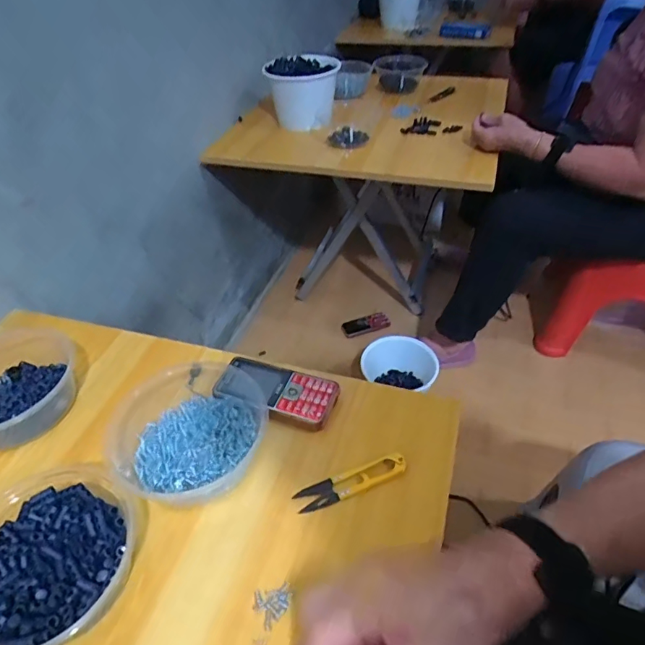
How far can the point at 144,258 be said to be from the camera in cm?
93.5

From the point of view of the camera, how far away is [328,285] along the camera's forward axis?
4.793 ft

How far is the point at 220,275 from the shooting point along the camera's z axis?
1.23 metres

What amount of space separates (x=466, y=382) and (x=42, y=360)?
96.1cm

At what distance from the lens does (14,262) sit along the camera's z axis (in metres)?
0.65

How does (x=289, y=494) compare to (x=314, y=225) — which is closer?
(x=289, y=494)

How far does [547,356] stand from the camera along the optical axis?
48.51 inches

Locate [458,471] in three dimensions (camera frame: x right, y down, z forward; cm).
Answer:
(27.6, 30.2, 96.7)

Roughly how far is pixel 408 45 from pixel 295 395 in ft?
6.06

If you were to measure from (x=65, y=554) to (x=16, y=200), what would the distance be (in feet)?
1.59

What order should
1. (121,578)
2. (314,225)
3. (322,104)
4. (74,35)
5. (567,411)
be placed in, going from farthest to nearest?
(314,225), (567,411), (322,104), (74,35), (121,578)

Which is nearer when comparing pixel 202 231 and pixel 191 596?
pixel 191 596

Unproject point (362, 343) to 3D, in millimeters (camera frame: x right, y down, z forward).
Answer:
(108, 56, 1290)

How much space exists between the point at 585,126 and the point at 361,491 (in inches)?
34.05

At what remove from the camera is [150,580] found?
0.39 m

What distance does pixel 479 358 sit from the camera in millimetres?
1221

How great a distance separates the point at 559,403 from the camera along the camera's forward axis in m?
1.23

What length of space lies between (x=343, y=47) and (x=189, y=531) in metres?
1.85

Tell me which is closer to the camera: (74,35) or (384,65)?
(74,35)

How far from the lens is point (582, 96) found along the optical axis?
164.5 centimetres

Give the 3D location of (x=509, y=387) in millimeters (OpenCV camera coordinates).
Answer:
(483, 167, 1236)

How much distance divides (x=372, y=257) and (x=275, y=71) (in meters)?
0.69

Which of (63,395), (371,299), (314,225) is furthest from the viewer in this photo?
(314,225)
